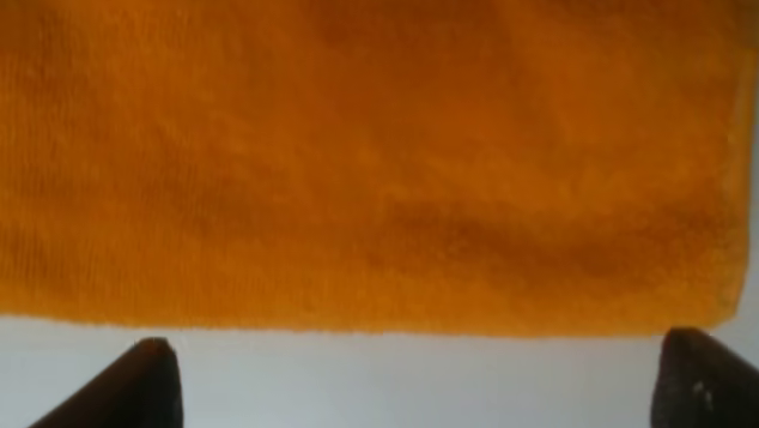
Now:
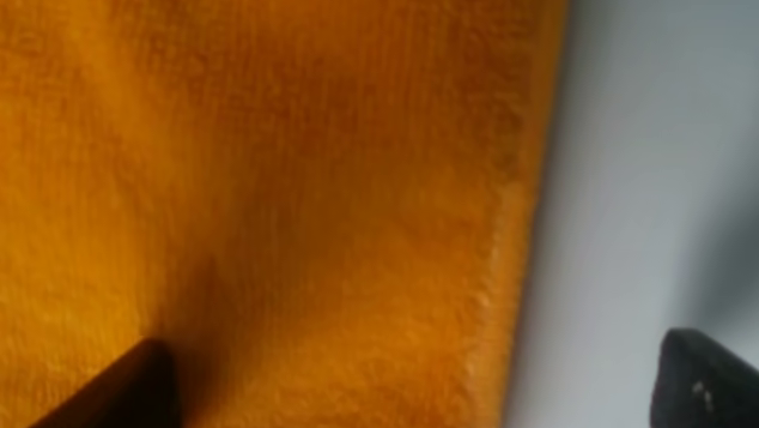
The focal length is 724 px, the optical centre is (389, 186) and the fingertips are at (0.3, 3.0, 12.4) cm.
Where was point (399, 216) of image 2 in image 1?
[675, 77]
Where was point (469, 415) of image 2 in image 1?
[730, 215]
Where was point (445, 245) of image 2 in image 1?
[707, 98]
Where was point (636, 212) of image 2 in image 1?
out of view
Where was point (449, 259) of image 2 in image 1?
[709, 108]
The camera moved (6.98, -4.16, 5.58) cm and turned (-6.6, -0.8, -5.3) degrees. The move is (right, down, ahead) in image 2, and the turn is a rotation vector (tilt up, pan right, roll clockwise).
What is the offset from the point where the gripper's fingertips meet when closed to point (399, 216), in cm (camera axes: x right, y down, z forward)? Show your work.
In image 1: (675, 77)
Lens distortion: small
Without the rotation = (675, 77) rotated by (6.6, 0.8, 5.3) degrees = (706, 18)
Parallax in x = 706 - 399 = 307 px
Pixels from centre = 706 - 389 = 317 px
Depth = (focal length * move right - pixels from centre * move ahead) / parallax = (724 * 6.98 - 317 * 5.58) / 307 = (5053.52 - 1768.86) / 307 = 3284.66 / 307 = 10.7 cm
Right of the camera = (x - centre x) * depth / focal length = (399 - 389) * 10.7 / 724 = 0.1 cm
Down from the camera = (y - centre y) * depth / focal length = (216 - 186) * 10.7 / 724 = 0.4 cm
Offset = (right, down, depth) - fingertips = (0.1, 0.4, 10.7) - (0.3, 3.0, 12.4) = (-0.2, -2.6, -1.7) cm
Is that point where the fingertips would close? no
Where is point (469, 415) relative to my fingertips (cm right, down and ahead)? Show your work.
In image 1: (730, 215)
Lens distortion: small
Without the rotation = (730, 215) rotated by (6.6, 0.8, 5.3) degrees = (742, 164)
Parallax in x = 742 - 469 = 273 px
Pixels from centre = 742 - 389 = 353 px
Depth = (focal length * move right - pixels from centre * move ahead) / parallax = (724 * 6.98 - 353 * 5.58) / 273 = (5053.52 - 1969.74) / 273 = 3083.78 / 273 = 11.3 cm
Right of the camera = (x - centre x) * depth / focal length = (469 - 389) * 11.3 / 724 = 1.2 cm
Down from the camera = (y - centre y) * depth / focal length = (415 - 186) * 11.3 / 724 = 3.6 cm
Offset = (right, down, depth) - fingertips = (1.2, 3.6, 11.3) - (0.3, 3.0, 12.4) = (0.9, 0.6, -1.1) cm
Is that point where the fingertips would close? yes
